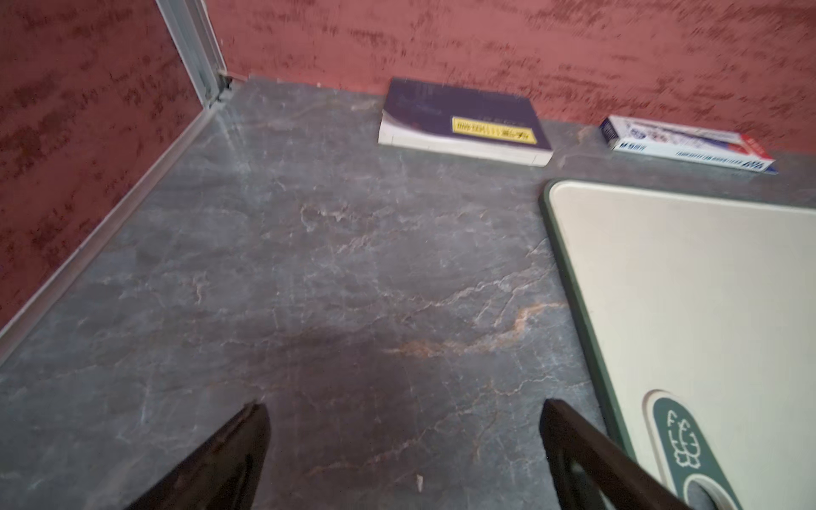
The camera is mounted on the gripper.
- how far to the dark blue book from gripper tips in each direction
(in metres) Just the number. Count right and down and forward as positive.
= [+0.066, -0.067, +0.288]
